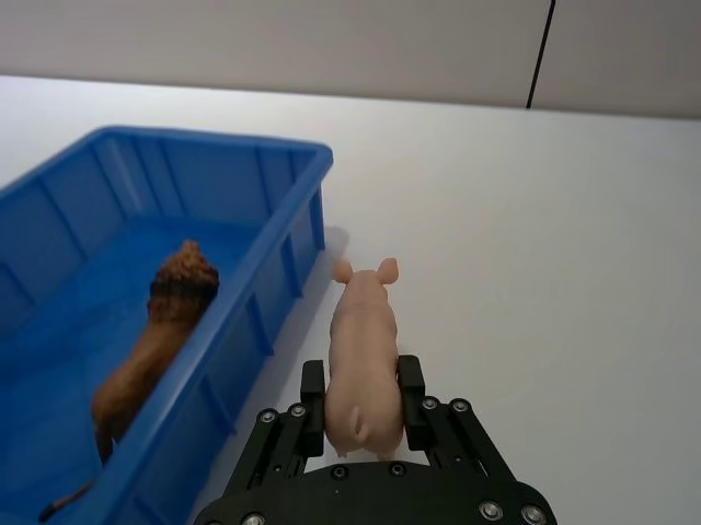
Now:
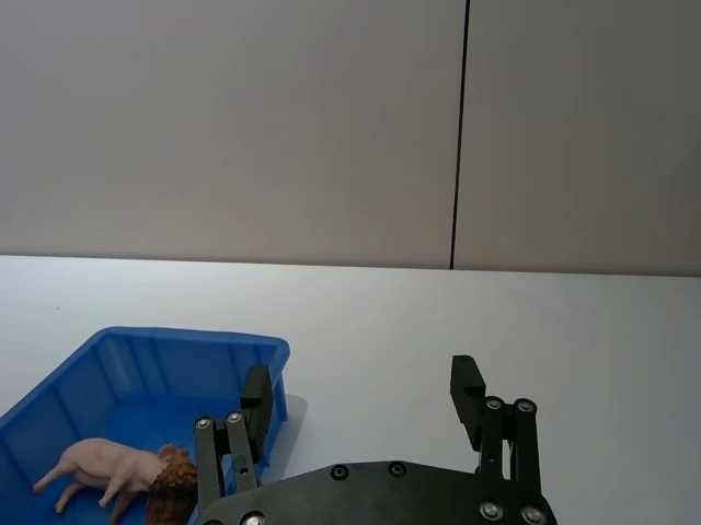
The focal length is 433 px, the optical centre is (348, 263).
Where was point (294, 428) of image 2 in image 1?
[331, 264]
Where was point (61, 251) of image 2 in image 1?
[70, 75]
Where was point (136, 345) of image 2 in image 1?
[144, 150]
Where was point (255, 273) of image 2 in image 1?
[290, 105]
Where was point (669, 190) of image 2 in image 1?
out of view
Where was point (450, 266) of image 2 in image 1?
[527, 105]
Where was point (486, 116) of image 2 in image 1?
out of view
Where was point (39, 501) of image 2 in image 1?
[39, 311]
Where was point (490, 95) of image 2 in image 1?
out of view
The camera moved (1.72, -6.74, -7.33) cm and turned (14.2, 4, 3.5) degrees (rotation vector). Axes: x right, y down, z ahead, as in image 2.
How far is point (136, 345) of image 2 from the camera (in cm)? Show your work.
Match in image 1: (144, 150)
Lens distortion: small
Corrected for the turn = (144, 150) rotated by (-14.2, -4, -3.5) degrees = (109, 271)
Parallax in y = 271 - 345 = -74 px
Pixels from centre = 271 - 263 = 8 px
Depth = (focal length · move down - pixels from centre · move ahead) / parallax = (433 · (-6.74) - 8 · (-7.33)) / (-74) = (-2918.42 - (-58.64)) / (-74) = -2859.78 / (-74) = 38.6 cm
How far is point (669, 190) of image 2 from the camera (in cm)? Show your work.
Match in image 1: out of view, so can't triangulate
Depth ≈ 50.1 cm
